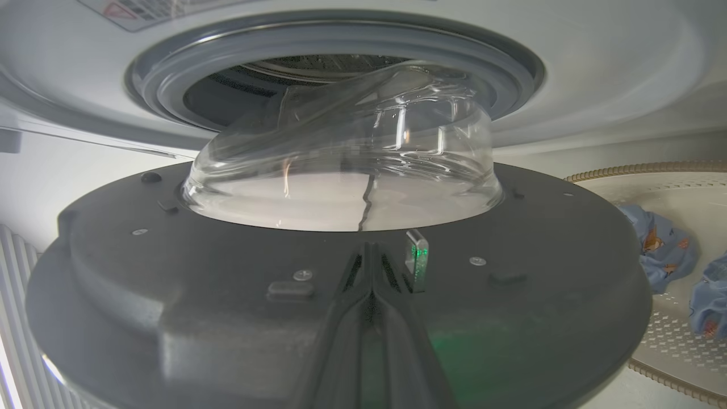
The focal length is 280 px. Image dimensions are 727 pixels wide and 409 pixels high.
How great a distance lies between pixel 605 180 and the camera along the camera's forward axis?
0.356 metres

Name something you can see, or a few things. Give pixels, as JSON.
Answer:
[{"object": "grey-blue seal", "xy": [159, 85]}, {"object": "metal latch tongue", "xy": [417, 258]}, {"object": "glass bowl", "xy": [341, 165]}]

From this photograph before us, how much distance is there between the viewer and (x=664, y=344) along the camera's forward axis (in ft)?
1.067

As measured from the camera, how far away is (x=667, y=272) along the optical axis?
1.107 feet

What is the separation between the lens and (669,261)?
0.338m

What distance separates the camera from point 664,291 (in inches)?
14.31

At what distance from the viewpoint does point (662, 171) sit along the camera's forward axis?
0.286 metres

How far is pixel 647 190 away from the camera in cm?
36.6
